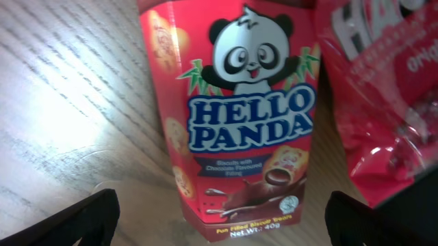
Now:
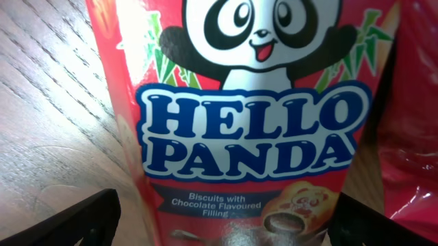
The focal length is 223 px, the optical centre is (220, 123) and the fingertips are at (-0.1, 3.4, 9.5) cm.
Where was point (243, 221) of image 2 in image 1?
[251, 177]
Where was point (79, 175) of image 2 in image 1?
[123, 171]
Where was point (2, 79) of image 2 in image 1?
[75, 105]
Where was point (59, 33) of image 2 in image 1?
[115, 70]
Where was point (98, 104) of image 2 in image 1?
[140, 116]
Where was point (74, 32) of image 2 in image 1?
[125, 68]
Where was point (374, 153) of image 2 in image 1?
[337, 131]
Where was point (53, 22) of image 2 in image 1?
[112, 63]
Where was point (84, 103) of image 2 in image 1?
[129, 116]
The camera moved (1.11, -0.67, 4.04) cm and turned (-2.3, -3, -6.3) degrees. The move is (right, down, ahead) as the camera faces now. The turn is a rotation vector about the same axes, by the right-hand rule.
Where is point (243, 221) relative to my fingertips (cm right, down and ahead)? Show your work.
In image 1: (251, 177)
Lens distortion: small
With the camera's turn undone = (251, 177) rotated by (2.3, 3, 6.3) degrees = (257, 172)
Shift in y = 172 - 221 = -49 px
Pixels from centre = 172 - 123 = 49 px
Depth = (focal length * move down - pixels from centre * move ahead) / shift = (223 * (-0.67) - 49 * 4.04) / (-49) = (-149.41 - 197.96) / (-49) = -347.37 / (-49) = 7.1 cm
Right of the camera = (x - centre x) * depth / focal length = (243 - 220) * 7.1 / 223 = 0.7 cm
Down from the camera = (y - centre y) * depth / focal length = (221 - 123) * 7.1 / 223 = 3.1 cm
Offset = (right, down, depth) - fingertips = (0.7, 3.1, 7.1) - (-0.1, 3.4, 9.5) = (0.8, -0.3, -2.4) cm
Between the fingers? maybe
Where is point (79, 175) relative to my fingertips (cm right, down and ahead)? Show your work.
In image 1: (123, 171)
Lens distortion: small
With the camera's turn undone = (123, 171) rotated by (2.3, 3, 6.3) degrees = (133, 151)
Shift in x = 133 - 79 = 54 px
Pixels from centre = 133 - 220 = -87 px
Depth = (focal length * move right - pixels from centre * move ahead) / shift = (223 * 1.11 - (-87) * 4.04) / 54 = (247.53 - (-351.48)) / 54 = 599.01 / 54 = 11.1 cm
Right of the camera = (x - centre x) * depth / focal length = (79 - 220) * 11.1 / 223 = -7.0 cm
Down from the camera = (y - centre y) * depth / focal length = (175 - 123) * 11.1 / 223 = 2.6 cm
Offset = (right, down, depth) - fingertips = (-7.0, 2.6, 11.1) - (-0.1, 3.4, 9.5) = (-6.9, -0.8, 1.6) cm
Between the fingers? no
